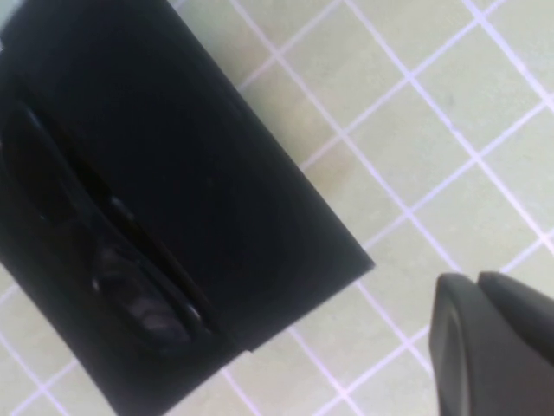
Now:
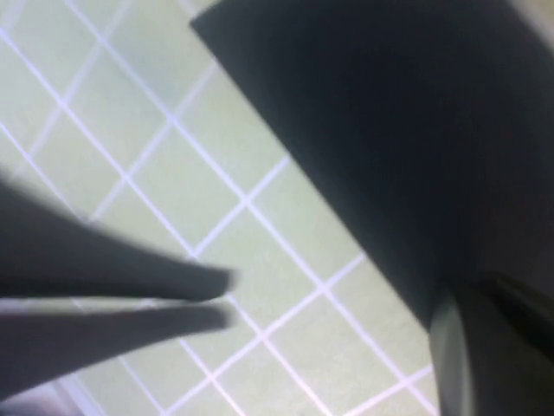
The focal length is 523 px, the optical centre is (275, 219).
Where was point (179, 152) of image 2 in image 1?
out of view
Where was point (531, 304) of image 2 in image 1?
on the gripper
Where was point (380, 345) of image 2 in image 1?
[23, 357]
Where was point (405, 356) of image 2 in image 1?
[41, 364]
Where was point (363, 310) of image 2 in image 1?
[11, 330]
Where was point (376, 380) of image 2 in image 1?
[19, 387]
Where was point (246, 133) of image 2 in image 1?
out of view
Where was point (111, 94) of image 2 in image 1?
out of view
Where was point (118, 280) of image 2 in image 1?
out of view
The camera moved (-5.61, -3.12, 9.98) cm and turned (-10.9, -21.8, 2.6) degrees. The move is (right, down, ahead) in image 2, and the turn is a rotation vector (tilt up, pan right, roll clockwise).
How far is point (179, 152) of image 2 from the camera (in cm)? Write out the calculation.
In image 1: out of view, so can't triangulate
Depth by eye ≈ 22.6 cm
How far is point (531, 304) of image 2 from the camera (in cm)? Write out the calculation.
In image 1: it moves with the camera, so can't triangulate
Depth by eye ≈ 9.6 cm
